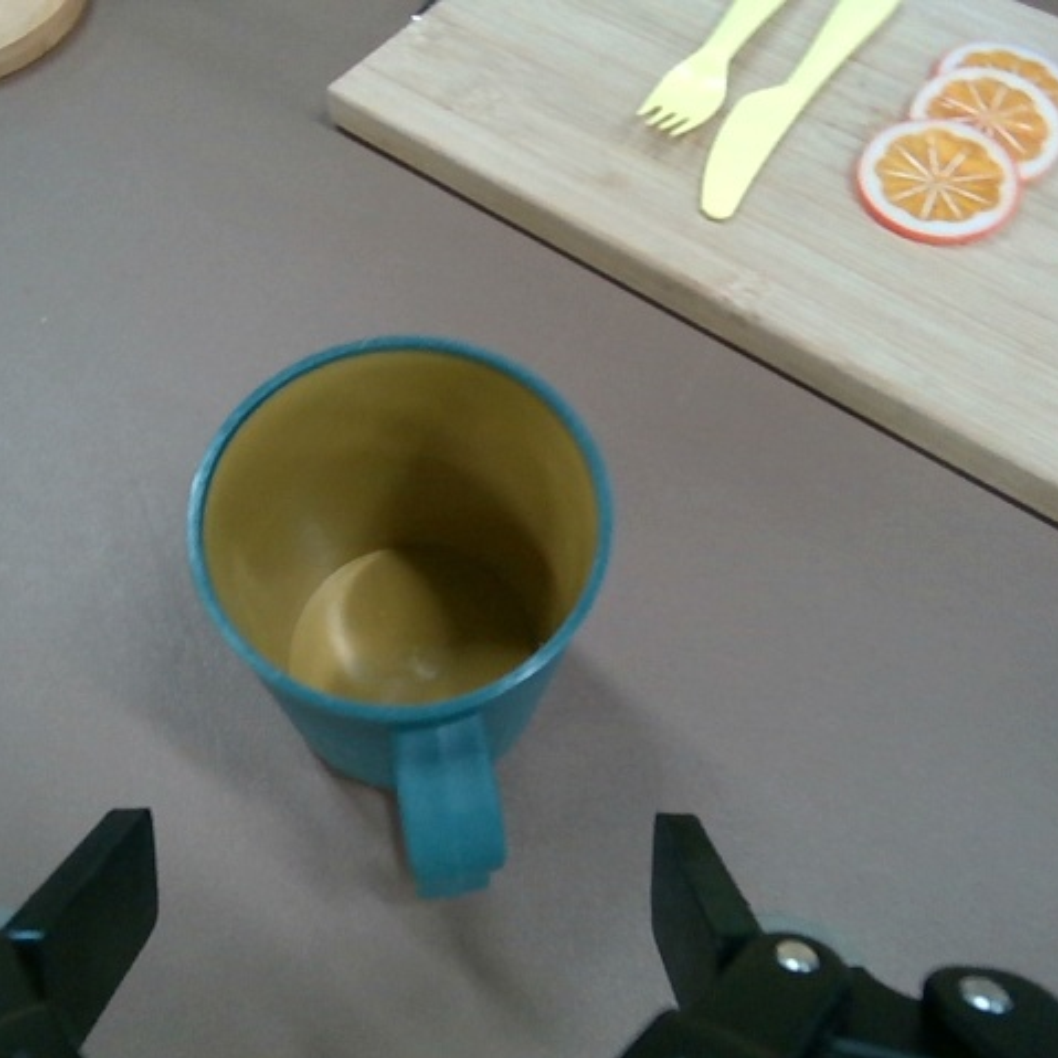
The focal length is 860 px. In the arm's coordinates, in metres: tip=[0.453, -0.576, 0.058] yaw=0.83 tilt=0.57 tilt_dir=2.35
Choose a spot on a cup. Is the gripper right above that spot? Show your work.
Cup: pixel (398, 529)
Going straight down, the gripper lands at: (403, 863)
Error right in the picture ≈ -0.005 m
Error up in the picture ≈ 0.100 m
Picture right, in the arm's axes = (cos(yaw), sin(yaw)) = (cos(0.83), sin(0.83)) = (0.675, 0.738)
Picture up, in the arm's axes = (-sin(yaw), cos(yaw)) = (-0.738, 0.675)
Move = error right · picture right + error up · picture up = -0.005 · (0.675, 0.738) + 0.100 · (-0.738, 0.675) = (-0.077, 0.064) m
Goal = tip + move = (0.453, -0.576) + (-0.077, 0.064) = (0.376, -0.512) m
Length of the move = √((-0.077)² + 0.064²) = 0.100 m
Lined up (within 0.02 m)? 0.100 ≥ 0.02, so no
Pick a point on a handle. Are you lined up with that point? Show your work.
Handle: pixel (447, 794)
Going straight down, the gripper lands at: (403, 863)
Error right in the picture ≈ 0.009 m
Error up in the picture ≈ 0.010 m
Picture right, in the arm's axes = (cos(yaw), sin(yaw)) = (cos(0.83), sin(0.83)) = (0.675, 0.738)
Picture up, in the arm's axes = (-sin(yaw), cos(yaw)) = (-0.738, 0.675)
Move = error right · picture right + error up · picture up = 0.009 · (0.675, 0.738) + 0.010 · (-0.738, 0.675) = (-0.001, 0.013) m
Goal = tip + move = (0.453, -0.576) + (-0.001, 0.013) = (0.452, -0.563) m
Length of the move = √((-0.001)² + 0.013²) = 0.013 m
Lined up (within 0.02 m)? 0.013 < 0.02, so yes
